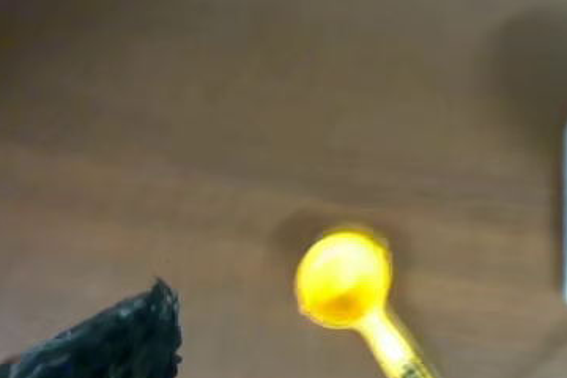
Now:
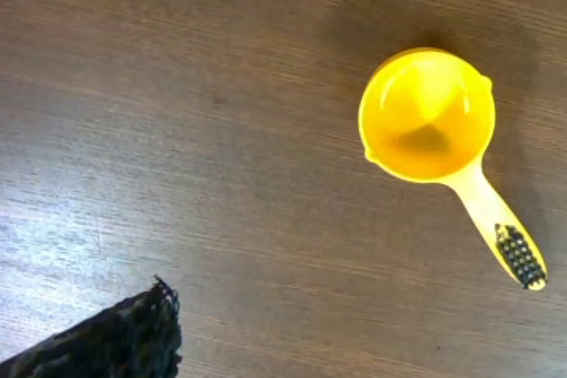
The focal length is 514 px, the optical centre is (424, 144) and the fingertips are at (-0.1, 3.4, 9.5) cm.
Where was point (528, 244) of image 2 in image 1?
[425, 376]
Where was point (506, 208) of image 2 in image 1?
[404, 345]
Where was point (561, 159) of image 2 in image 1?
[438, 311]
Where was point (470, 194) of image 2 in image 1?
[376, 331]
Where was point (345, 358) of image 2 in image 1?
out of view
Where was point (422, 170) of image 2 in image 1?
[339, 318]
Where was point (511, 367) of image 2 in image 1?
out of view
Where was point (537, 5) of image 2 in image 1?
[409, 214]
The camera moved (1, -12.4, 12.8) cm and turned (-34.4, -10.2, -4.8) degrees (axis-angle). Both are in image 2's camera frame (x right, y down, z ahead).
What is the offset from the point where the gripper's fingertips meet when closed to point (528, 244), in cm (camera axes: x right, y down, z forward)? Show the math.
Same point in image 1: (425, 376)
Lens distortion: small
Without the rotation = (425, 376) rotated by (34.4, 10.2, 4.8) degrees = (511, 56)
Parallax in y = 56 - 244 = -188 px
Pixels from centre = 56 - 144 = -88 px
Depth = (focal length * move down - pixels from centre * move ahead) / parallax = (514 * (-12.4) - (-88) * 12.8) / (-188) = (-6373.6 - (-1126.4)) / (-188) = -5247.2 / (-188) = 27.9 cm
Right of the camera = (x - centre x) * depth / focal length = (528 - 424) * 27.9 / 514 = 5.6 cm
Down from the camera = (y - centre y) * depth / focal length = (244 - 144) * 27.9 / 514 = 5.4 cm
From the fingertips = (right, down, depth) - fingertips = (5.6, 5.4, 27.9) - (-0.1, 3.4, 9.5) = (5.7, 2.0, 18.4) cm
Between the fingers? no
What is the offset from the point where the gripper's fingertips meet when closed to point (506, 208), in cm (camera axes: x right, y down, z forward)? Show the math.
Same point in image 1: (404, 345)
Lens distortion: small
Without the rotation = (404, 345) rotated by (34.4, 10.2, 4.8) degrees = (494, 26)
Parallax in y = 26 - 208 = -182 px
Pixels from centre = 26 - 144 = -118 px
Depth = (focal length * move down - pixels from centre * move ahead) / parallax = (514 * (-12.4) - (-118) * 12.8) / (-182) = (-6373.6 - (-1510.4)) / (-182) = -4863.2 / (-182) = 26.7 cm
Right of the camera = (x - centre x) * depth / focal length = (506 - 424) * 26.7 / 514 = 4.3 cm
Down from the camera = (y - centre y) * depth / focal length = (208 - 144) * 26.7 / 514 = 3.3 cm
From the fingertips = (right, down, depth) - fingertips = (4.3, 3.3, 26.7) - (-0.1, 3.4, 9.5) = (4.4, -0.1, 17.2) cm
Between the fingers? no
